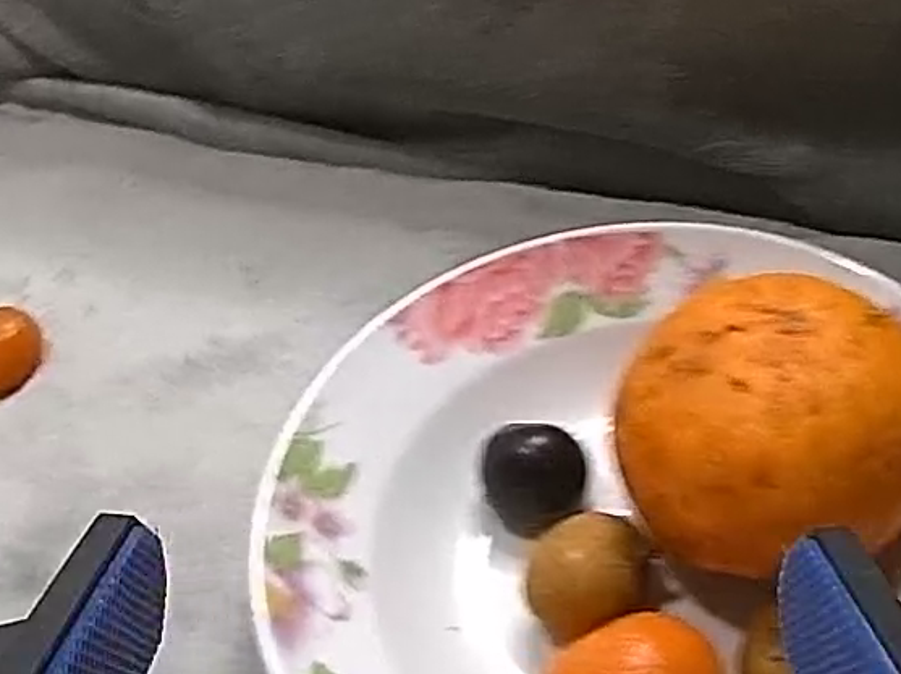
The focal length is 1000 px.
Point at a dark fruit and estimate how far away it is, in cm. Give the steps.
Position in the image: (534, 477)
Edge pixels: (488, 501), (578, 443)
Span in pixels = sqrt((578 - 488)^2 + (501 - 443)^2) = 107 px
Actual span: about 2.5 cm
Distance = focal length * actual span / span in pixels = 1000 * 2.5 / 107 = 23.4 cm
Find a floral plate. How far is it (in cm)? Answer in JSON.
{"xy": [398, 637], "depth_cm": 20.8}
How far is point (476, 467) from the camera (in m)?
0.248
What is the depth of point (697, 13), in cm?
26.9
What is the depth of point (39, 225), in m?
0.362
